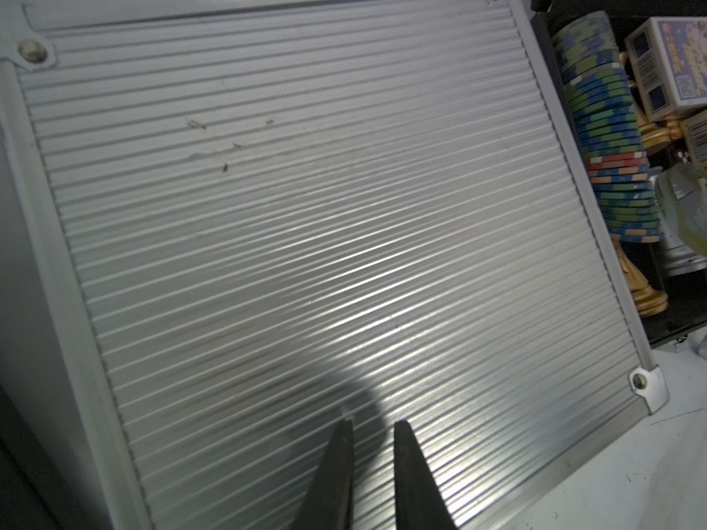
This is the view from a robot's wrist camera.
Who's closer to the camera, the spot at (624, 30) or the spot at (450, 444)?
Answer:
spot at (450, 444)
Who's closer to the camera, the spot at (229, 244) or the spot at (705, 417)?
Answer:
spot at (229, 244)
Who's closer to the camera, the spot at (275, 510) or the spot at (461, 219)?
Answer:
spot at (275, 510)
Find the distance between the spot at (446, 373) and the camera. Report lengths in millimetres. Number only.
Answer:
104
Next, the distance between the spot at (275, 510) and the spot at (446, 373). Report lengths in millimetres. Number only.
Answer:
66
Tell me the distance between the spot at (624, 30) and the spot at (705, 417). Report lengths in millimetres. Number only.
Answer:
265
